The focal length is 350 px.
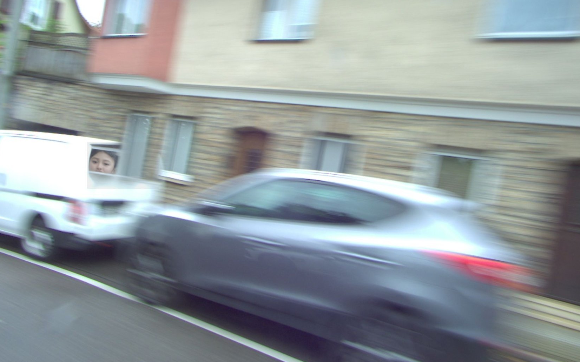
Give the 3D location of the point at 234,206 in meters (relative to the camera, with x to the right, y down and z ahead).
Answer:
(-0.58, 0.26, 3.62)

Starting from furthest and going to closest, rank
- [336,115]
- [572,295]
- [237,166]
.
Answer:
[237,166] > [336,115] > [572,295]

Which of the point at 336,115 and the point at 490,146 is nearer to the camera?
the point at 490,146

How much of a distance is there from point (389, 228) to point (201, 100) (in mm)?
6555

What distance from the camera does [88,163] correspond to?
15.7ft

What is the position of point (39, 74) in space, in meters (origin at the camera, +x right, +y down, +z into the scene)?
(-7.70, -3.13, 10.53)

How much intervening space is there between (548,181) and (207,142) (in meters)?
6.46

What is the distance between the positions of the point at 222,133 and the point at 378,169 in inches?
142

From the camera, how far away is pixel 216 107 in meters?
8.05

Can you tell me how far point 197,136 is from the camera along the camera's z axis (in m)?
8.26

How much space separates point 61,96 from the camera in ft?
33.0

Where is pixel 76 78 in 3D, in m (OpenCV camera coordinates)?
(-6.38, -2.96, 10.27)

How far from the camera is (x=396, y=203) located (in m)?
2.96

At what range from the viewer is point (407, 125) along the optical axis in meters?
6.25

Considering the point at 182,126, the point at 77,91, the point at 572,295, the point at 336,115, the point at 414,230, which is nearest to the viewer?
the point at 414,230

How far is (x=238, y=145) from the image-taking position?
8094 mm

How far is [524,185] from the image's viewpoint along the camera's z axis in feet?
17.8

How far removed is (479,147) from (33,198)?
6894 millimetres

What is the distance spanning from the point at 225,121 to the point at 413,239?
6.01m

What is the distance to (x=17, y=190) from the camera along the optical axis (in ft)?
16.5

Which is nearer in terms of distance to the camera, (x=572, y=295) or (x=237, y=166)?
(x=572, y=295)

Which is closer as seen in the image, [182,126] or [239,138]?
[239,138]

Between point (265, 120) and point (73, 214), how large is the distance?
13.3 feet
